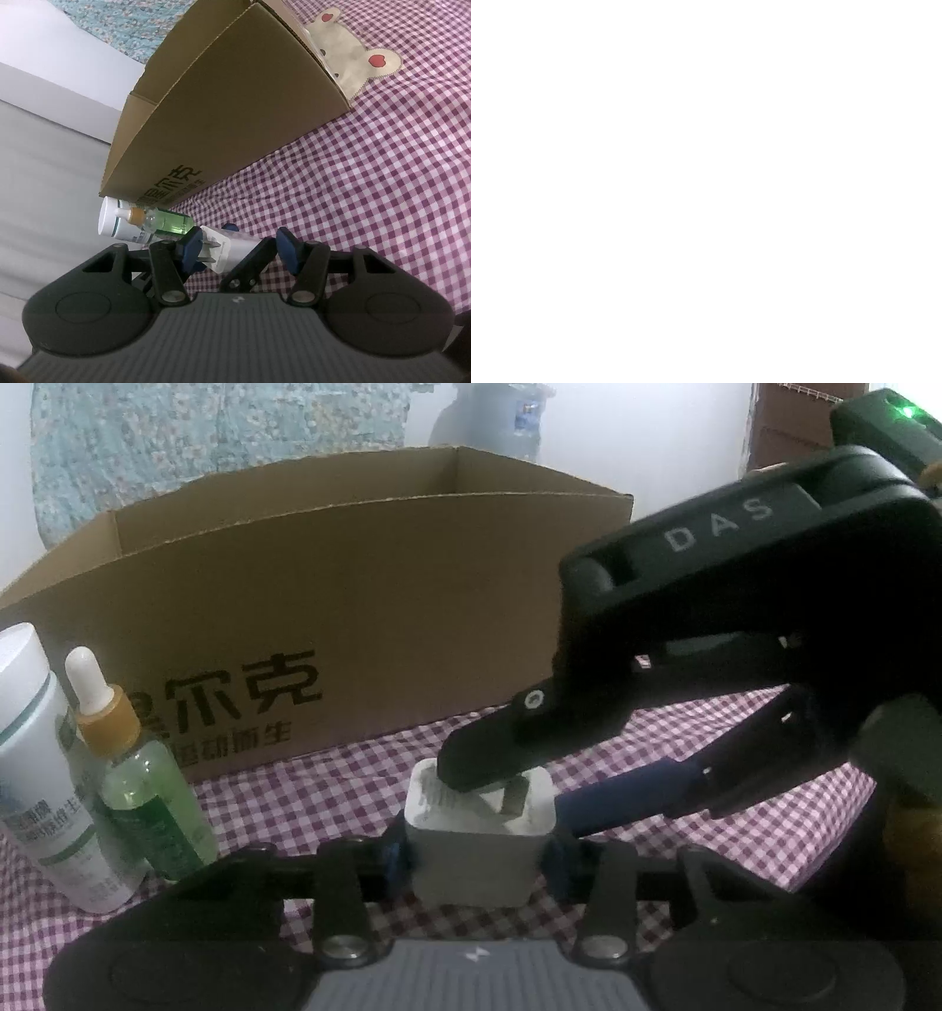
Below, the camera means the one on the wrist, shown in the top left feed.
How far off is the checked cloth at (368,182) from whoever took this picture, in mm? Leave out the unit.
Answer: 143
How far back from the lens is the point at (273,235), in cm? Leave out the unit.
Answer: 19.7
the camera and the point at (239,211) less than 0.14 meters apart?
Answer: No.
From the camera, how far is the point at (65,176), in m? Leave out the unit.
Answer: 0.997
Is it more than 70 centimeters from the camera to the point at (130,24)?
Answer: Yes.
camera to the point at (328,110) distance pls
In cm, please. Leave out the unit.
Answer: 16.9
